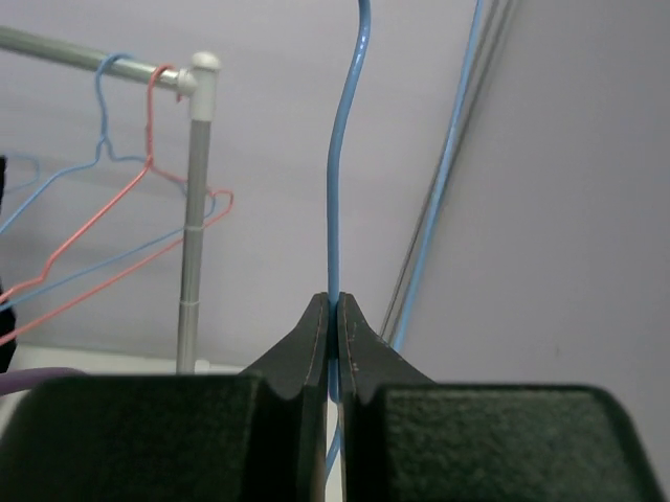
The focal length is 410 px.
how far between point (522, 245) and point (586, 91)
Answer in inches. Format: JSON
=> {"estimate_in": 7.7}
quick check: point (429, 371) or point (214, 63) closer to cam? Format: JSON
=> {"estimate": "point (214, 63)"}
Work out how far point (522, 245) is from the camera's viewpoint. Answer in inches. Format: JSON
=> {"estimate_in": 20.9}
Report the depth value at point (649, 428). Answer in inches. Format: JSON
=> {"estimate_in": 13.2}
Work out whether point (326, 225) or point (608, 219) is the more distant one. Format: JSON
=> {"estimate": "point (326, 225)"}
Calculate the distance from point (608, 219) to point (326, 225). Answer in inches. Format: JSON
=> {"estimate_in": 17.7}
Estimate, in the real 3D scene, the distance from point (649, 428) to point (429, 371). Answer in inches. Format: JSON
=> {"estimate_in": 14.8}
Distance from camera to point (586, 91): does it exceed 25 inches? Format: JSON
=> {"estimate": false}
